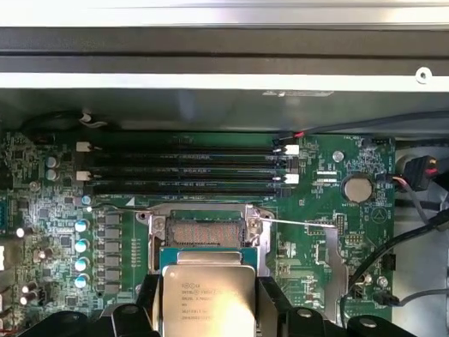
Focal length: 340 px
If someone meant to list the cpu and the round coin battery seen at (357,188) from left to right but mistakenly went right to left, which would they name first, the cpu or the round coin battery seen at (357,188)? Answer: the round coin battery
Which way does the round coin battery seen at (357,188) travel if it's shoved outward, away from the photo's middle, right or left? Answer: right
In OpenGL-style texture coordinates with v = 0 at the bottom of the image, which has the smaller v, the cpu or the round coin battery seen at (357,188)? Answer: the cpu
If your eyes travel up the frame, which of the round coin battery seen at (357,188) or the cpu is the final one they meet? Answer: the round coin battery
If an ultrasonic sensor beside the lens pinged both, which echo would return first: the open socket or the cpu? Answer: the cpu
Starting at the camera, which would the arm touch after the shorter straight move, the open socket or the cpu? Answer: the cpu
